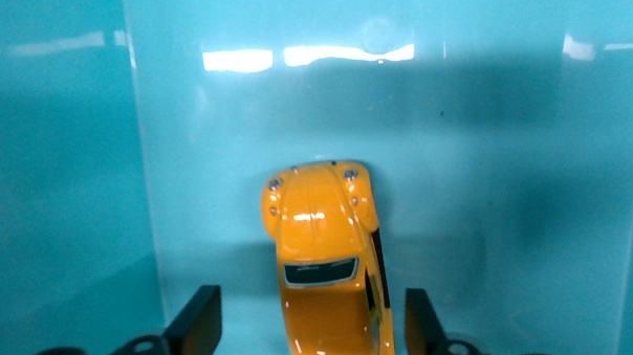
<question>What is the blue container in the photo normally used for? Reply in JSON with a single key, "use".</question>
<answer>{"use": "holding or storing things"}</answer>
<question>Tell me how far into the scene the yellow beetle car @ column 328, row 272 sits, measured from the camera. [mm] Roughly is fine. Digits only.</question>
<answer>158</answer>
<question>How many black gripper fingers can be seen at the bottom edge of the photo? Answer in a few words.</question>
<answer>Two gripper fingers</answer>
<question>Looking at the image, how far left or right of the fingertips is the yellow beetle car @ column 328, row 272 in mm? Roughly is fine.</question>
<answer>6 to the right</answer>
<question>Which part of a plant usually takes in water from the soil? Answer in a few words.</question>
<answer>The roots</answer>
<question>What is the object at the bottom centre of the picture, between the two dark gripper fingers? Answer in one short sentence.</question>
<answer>It is an orange-yellow toy car.</answer>
